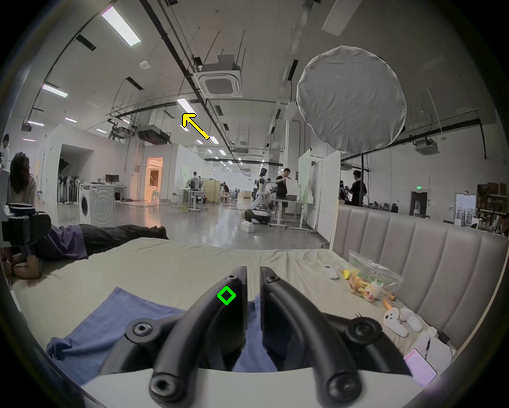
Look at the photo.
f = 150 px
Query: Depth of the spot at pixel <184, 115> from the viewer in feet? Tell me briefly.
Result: I'd estimate 19.5 ft.
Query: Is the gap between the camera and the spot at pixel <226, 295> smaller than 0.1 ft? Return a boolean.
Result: False
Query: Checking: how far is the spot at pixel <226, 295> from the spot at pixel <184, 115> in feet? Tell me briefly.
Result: I get 26.3 ft.
